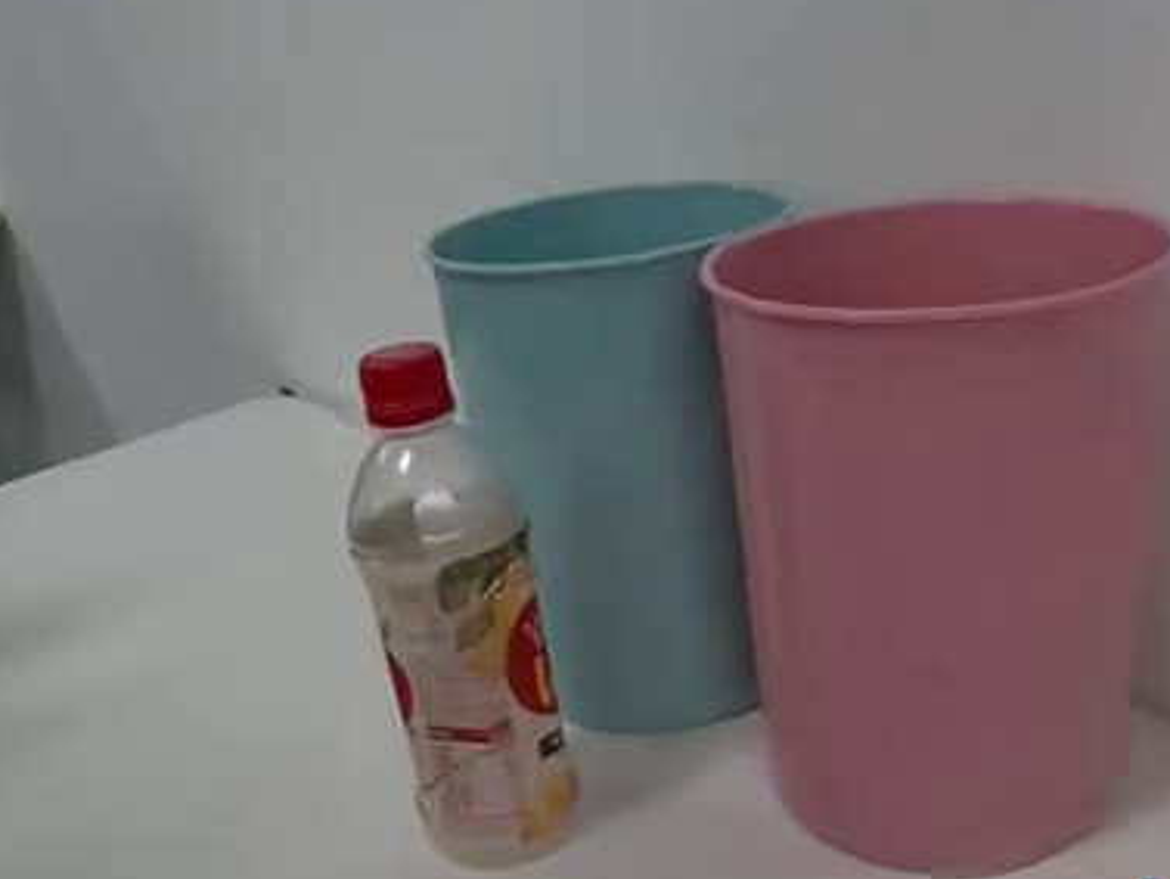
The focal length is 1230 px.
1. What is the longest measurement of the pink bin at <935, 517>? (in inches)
Approximately 10.5 inches.
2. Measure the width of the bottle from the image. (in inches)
Approximately 2.4 inches.
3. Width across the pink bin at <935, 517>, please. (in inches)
Approximately 5.9 inches.
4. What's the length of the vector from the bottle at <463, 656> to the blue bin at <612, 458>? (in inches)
Approximately 4.3 inches.
